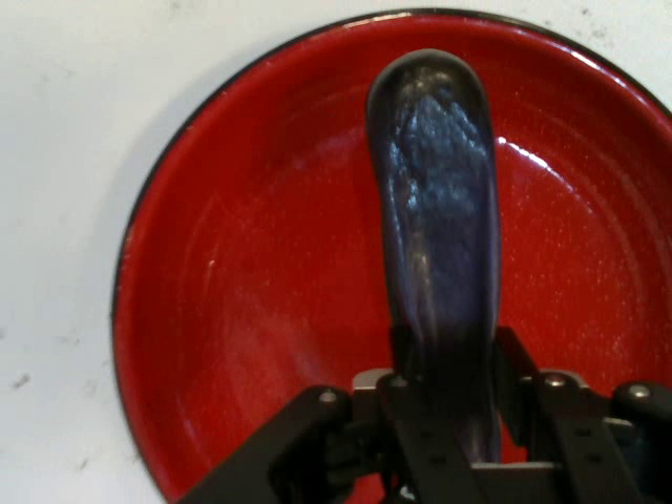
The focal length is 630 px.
Q: how far away is the dark purple eggplant at (436, 222) from the camera in this shot
Report lengths in meters. Reply in plain English.
A: Maybe 0.174 meters.
Q: what is distance of the red plate at (240, 316) to the camera
Report lengths in meters. Reply in plain English.
A: It's 0.284 meters away.
Q: Q: distance between the red plate at (240, 316) and the dark purple eggplant at (436, 222)? Report lengths in meters. Reply in plain English.
A: It's about 0.135 meters.
Q: How far from the camera would you say point (572, 230) is? Report lengths in meters. Reply in plain English.
A: Roughly 0.268 meters from the viewpoint.
Q: Check whether the distance from the camera to point (569, 290) is below 0.4 meters. (yes/no)
A: yes
Q: Point (257, 19) and point (100, 205): distance? Report lengths in meters. Reply in plain English.
A: Close to 0.112 meters.
Q: Does point (193, 269) fall at a range of less than 0.5 meters from the camera? (yes/no)
A: yes
